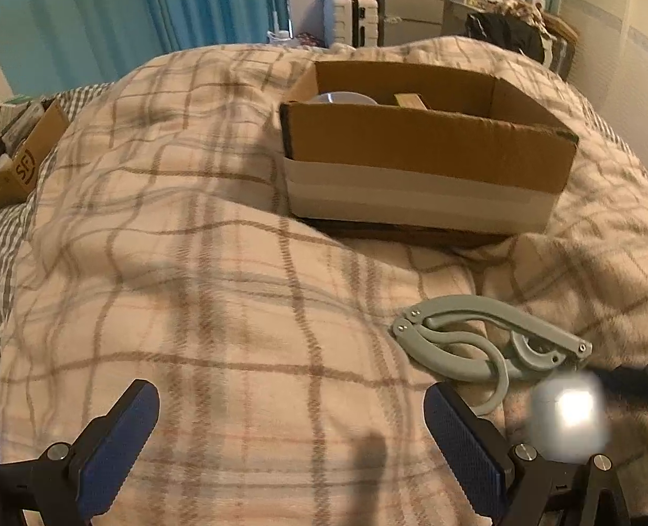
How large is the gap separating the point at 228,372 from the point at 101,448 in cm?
6.7

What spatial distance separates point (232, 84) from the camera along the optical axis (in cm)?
33.6

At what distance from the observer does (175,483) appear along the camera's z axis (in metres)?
0.085

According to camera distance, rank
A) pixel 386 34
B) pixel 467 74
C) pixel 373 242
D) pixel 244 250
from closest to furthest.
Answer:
pixel 244 250 → pixel 373 242 → pixel 467 74 → pixel 386 34

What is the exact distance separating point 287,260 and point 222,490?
0.123 metres

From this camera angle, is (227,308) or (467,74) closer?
(227,308)

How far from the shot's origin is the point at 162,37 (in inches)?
64.51

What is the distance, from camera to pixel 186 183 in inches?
9.05

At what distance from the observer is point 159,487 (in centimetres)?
8.3

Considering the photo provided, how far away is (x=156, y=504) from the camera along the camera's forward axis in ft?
0.256

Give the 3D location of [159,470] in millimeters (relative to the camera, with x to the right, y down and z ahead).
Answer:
(-58, 74, 88)

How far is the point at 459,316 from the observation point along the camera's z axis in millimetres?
186

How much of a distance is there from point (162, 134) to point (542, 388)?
1.295 feet

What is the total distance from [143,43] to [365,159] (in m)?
2.098

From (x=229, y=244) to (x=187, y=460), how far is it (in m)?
0.113

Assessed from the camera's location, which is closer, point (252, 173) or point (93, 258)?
point (93, 258)

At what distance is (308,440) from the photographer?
4.43 inches

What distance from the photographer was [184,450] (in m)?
0.095

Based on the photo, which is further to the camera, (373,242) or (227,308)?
(373,242)

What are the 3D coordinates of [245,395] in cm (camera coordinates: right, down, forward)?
(-3.0, 5.2, 11.7)

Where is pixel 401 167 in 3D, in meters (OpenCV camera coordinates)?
(0.052, -0.063, 0.202)

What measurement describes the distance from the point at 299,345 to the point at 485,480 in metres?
0.097

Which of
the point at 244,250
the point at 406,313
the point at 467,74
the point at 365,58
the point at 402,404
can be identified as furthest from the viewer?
the point at 365,58
